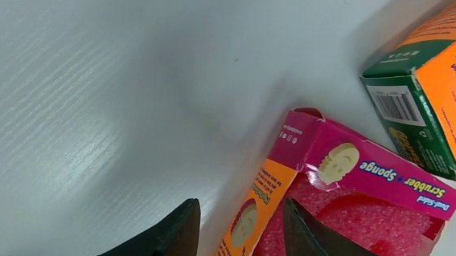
Prompt: How far must the jaws travel forward to reach the level of the green-sided orange pack at (451,78)?
A: 14.3 cm B: 24.8 cm C: 8.2 cm D: 4.8 cm
Response: D

Prompt: what's the side-to-side gap from the fingers to the green-sided orange pack at (451,78)
A: right by 10.1 cm B: left by 10.1 cm
Response: A

